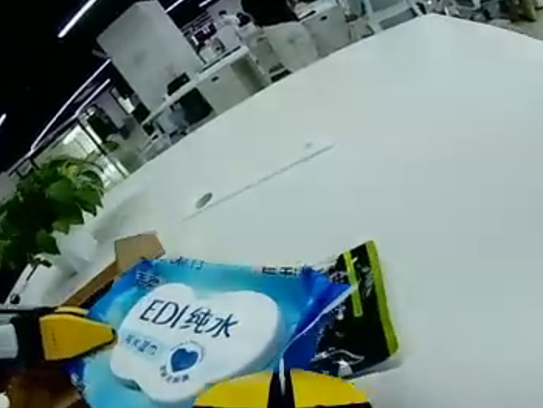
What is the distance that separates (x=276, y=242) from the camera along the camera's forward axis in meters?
0.370

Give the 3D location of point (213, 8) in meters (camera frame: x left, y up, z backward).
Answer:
(1.158, 3.876, -5.562)

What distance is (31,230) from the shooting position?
0.619 meters

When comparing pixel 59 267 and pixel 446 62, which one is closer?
pixel 446 62

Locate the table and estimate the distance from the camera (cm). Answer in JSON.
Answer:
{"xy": [512, 204], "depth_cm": 22.5}

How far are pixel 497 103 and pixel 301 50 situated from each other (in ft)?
8.050

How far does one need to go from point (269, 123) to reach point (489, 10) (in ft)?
8.374

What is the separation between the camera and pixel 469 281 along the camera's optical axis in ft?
0.669

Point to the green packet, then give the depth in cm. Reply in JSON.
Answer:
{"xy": [360, 312], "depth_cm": 23.4}

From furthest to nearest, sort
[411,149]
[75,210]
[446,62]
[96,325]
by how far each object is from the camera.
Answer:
[75,210] > [446,62] > [411,149] > [96,325]

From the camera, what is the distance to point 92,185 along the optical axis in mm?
747

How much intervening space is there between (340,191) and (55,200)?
0.656 metres

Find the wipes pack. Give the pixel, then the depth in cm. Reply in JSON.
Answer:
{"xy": [179, 328], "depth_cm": 15.7}

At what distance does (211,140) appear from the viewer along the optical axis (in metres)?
0.879

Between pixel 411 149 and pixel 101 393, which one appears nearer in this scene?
pixel 101 393

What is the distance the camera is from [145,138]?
4997mm

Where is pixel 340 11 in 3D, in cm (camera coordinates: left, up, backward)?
(-58.3, 169.3, -245.9)

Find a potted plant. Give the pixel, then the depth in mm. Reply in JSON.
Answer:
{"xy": [39, 211], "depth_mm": 633}

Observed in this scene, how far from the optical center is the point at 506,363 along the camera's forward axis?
14.5 cm

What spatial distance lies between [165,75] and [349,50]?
16.508ft

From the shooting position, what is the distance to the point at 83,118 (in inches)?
211.60
